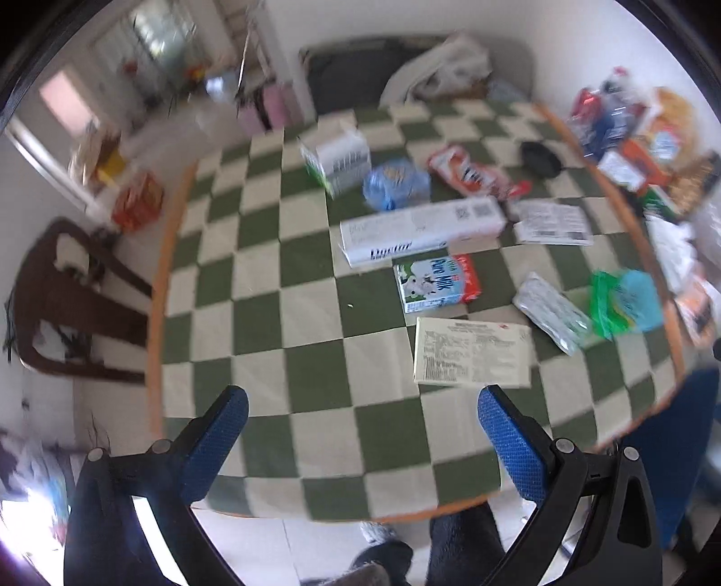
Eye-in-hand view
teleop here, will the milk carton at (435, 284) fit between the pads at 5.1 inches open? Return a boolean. True
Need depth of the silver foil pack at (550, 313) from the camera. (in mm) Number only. 279
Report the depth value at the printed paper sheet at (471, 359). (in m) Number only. 0.279
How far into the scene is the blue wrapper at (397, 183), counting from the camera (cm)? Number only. 34.2
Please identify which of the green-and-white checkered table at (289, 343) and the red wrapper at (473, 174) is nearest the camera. green-and-white checkered table
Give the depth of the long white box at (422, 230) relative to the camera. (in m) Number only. 0.310
